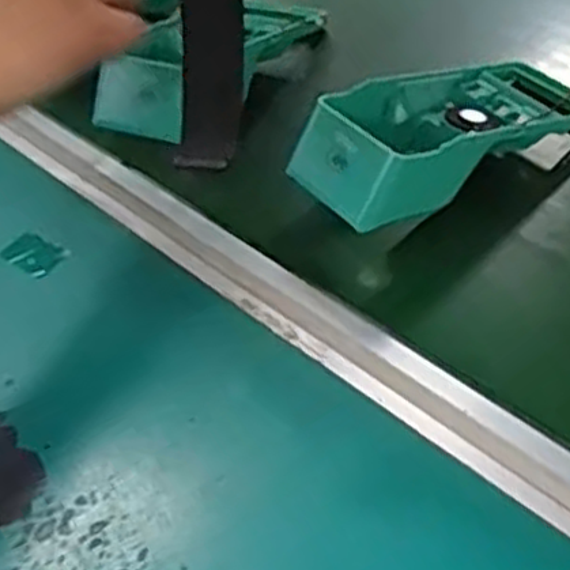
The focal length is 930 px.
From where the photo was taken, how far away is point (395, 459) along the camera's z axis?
1.364ft

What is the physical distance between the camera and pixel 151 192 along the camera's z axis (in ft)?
1.915

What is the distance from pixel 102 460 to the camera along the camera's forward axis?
434mm

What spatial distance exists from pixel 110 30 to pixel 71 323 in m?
0.156

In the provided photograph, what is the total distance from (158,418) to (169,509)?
54 mm

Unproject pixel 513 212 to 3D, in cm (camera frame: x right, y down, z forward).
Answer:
(13.1, -4.1, 53.1)

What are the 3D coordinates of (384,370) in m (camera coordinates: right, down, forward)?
(0.048, 0.042, 0.453)

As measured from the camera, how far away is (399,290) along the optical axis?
498mm

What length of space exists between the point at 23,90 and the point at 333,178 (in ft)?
0.551

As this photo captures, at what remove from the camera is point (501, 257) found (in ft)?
1.678

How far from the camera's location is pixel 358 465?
16.30 inches

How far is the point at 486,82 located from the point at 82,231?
0.881 feet

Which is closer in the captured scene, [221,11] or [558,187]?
[221,11]

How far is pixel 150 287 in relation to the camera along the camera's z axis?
519mm

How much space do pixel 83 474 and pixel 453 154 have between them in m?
0.251

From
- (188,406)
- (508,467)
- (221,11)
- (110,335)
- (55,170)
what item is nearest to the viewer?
(221,11)

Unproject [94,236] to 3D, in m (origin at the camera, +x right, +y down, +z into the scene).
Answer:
(-0.113, -0.029, 0.562)

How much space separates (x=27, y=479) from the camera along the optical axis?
0.431m

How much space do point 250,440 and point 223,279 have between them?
0.110 m

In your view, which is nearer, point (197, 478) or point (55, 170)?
point (197, 478)

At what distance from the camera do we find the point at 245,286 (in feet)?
1.652

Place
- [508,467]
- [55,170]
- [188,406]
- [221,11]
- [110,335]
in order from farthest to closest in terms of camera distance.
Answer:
[55,170]
[110,335]
[188,406]
[508,467]
[221,11]

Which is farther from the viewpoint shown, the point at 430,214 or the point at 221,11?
the point at 430,214
